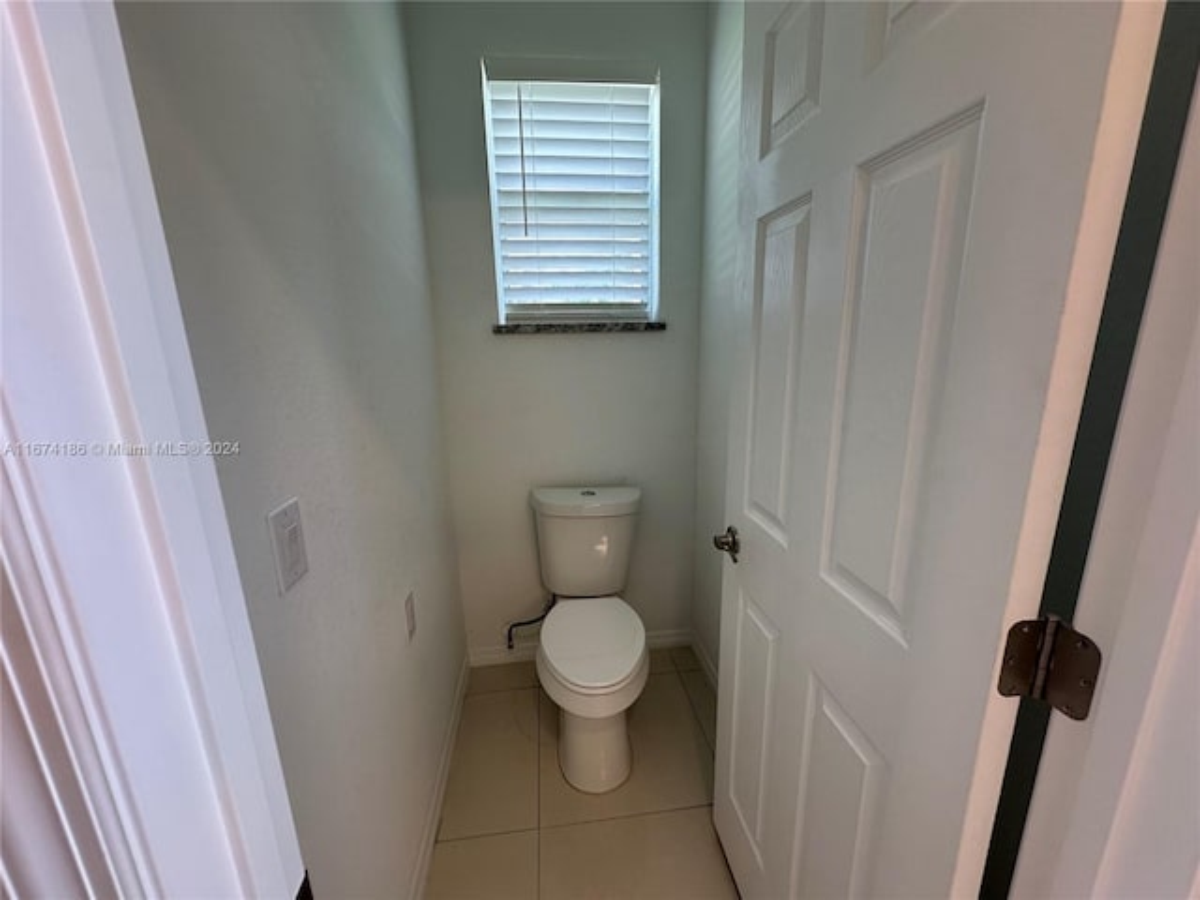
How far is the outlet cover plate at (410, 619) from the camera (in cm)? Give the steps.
Endpoints: (409, 592), (412, 639)
Actual size: about 12.4 cm
Size in the image = sqrt((412 - 409)^2 + (639 - 592)^2) = 47 px
Focal length: about 500 px
Depth = focal length * actual size / size in the image = 500 * 12.4 / 47 = 131.9 cm
